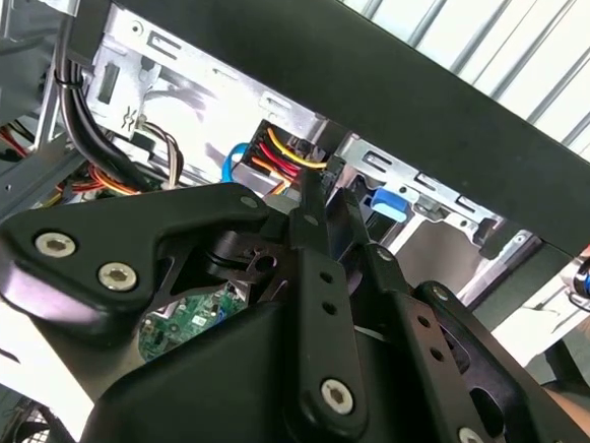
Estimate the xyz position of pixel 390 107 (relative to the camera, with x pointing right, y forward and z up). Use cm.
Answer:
(3.5, 14.8, 4.2)

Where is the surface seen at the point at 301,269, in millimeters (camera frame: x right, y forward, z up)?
(1, 91, -11)

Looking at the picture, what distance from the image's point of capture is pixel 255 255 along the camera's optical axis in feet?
0.365

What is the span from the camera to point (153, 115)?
0.325m

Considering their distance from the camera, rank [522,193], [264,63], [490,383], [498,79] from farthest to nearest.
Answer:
[498,79]
[522,193]
[264,63]
[490,383]

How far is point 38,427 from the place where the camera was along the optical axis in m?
0.359

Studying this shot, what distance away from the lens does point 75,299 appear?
0.064 metres

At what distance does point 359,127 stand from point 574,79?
0.852 ft

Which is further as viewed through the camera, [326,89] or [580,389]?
[580,389]

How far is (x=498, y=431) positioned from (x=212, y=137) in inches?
11.49

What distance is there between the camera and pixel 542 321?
1.425 ft

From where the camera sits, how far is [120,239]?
78 mm

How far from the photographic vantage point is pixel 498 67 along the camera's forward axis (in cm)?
30.5

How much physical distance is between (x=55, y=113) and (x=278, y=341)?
0.684 feet

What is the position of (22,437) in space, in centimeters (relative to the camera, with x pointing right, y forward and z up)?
(-23.7, 34.3, -18.8)

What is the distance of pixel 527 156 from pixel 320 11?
0.317 feet

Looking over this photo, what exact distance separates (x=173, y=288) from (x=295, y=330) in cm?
4.1

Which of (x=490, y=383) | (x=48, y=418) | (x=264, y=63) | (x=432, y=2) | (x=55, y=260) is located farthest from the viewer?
(x=48, y=418)

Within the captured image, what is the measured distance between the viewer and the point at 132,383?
0.059 m

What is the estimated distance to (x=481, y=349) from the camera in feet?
0.337

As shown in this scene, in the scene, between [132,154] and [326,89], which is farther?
[132,154]

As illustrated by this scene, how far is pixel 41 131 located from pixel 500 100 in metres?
0.320

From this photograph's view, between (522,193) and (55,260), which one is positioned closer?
(55,260)
